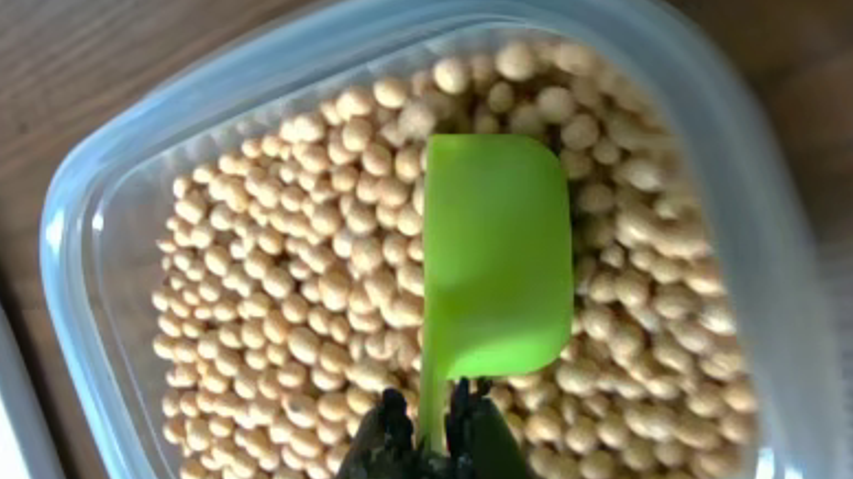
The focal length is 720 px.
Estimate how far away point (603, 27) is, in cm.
9.8
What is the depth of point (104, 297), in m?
0.176
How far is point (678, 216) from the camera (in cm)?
12.1
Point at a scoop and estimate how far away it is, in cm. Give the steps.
Pixel: (495, 179)
Edges: (424, 290), (571, 295)
Size in pixels = √((571 - 424)² + (295 - 290)²) = 147 px
Actual size ≈ 2.5 cm
Depth = focal length × actual size / size in pixels = 720 × 2.5 / 147 = 12.2 cm
